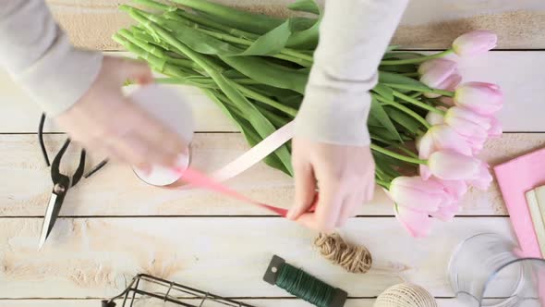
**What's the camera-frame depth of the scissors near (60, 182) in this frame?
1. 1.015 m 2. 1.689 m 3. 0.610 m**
1

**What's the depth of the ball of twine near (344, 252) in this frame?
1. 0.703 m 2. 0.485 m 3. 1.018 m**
3

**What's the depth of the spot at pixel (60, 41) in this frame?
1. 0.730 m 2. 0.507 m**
1

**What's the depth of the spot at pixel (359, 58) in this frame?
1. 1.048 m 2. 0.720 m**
2

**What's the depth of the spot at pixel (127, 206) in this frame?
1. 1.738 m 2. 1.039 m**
2

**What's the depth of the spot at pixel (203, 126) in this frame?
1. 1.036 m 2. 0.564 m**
1

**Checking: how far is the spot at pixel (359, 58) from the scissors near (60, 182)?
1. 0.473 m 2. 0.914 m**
1

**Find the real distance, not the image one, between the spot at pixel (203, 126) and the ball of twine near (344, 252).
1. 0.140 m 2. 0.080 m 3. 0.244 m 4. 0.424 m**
3

